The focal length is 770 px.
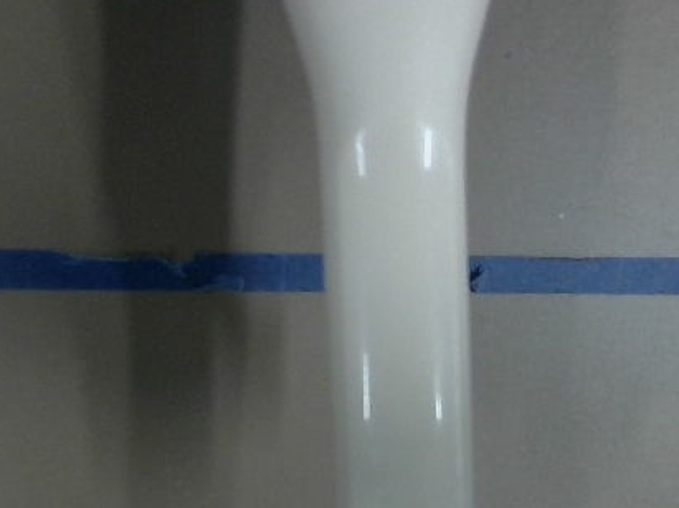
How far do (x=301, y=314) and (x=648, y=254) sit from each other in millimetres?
88

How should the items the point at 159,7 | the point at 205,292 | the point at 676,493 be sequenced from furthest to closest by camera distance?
the point at 676,493
the point at 205,292
the point at 159,7

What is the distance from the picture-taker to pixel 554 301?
19.3cm

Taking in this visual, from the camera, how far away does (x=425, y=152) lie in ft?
0.393

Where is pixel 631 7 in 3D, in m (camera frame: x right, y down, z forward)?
(0.064, -0.054, 0.172)

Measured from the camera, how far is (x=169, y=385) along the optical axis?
0.191 m

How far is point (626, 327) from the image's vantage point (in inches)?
7.77

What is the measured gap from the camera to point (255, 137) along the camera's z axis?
174 mm

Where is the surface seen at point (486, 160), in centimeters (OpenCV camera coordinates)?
(3.4, -2.2, 18.0)

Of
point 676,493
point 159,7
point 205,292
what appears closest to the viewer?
point 159,7

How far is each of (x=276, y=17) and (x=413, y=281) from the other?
76mm

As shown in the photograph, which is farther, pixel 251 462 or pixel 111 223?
pixel 251 462

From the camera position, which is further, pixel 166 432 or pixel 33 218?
pixel 166 432

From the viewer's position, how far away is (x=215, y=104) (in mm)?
171

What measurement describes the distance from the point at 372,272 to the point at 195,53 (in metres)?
0.075

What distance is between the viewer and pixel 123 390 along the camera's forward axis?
7.49 inches

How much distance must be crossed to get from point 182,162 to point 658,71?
4.33 inches

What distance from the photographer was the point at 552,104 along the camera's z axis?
178 mm

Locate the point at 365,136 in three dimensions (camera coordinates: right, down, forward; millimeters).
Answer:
(4, -18, 119)

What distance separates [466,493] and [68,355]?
10.6cm

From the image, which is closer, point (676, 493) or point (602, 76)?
point (602, 76)

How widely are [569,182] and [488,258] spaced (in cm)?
2.6

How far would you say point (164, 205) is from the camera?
0.177 metres
